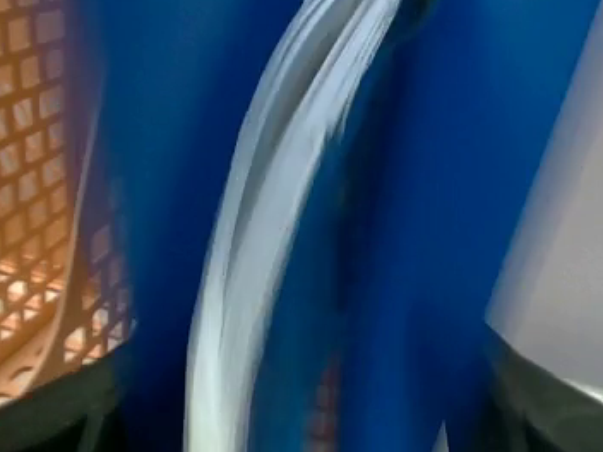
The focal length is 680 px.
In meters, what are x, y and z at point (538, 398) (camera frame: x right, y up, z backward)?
(0.032, -0.023, -0.088)

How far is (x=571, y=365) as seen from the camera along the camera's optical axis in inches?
19.79

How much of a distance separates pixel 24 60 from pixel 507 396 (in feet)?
1.026

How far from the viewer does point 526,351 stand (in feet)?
1.662

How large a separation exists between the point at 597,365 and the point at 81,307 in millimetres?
386

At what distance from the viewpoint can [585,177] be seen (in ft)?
1.456

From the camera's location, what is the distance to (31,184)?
0.369 metres

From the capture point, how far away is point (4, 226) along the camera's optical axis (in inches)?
14.16

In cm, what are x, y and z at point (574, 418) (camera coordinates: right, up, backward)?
(3.4, -2.4, -8.0)

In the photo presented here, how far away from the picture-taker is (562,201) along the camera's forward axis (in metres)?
0.454

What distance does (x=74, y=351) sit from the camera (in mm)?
309

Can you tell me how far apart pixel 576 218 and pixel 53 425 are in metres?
0.437

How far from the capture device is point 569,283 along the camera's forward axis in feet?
1.568

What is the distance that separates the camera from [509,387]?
93mm

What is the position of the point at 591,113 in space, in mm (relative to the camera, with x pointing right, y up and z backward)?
(189, 73, -425)
